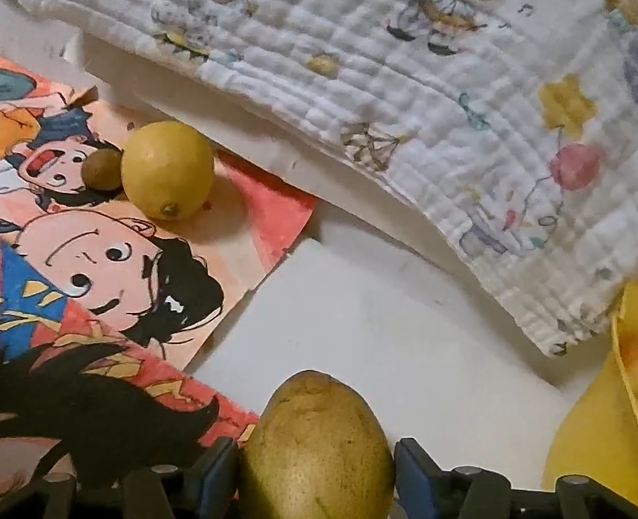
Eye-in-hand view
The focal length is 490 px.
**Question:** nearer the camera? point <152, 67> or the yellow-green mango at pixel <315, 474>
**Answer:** The yellow-green mango at pixel <315, 474>.

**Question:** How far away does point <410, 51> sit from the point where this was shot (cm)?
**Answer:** 23.2 cm.

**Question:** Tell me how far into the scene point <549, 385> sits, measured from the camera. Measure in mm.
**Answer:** 298 mm.

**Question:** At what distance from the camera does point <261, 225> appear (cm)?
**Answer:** 31.0 cm.

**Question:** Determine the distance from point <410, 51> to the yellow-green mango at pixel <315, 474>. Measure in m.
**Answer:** 0.201 m.

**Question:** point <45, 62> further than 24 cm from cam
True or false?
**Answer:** True.

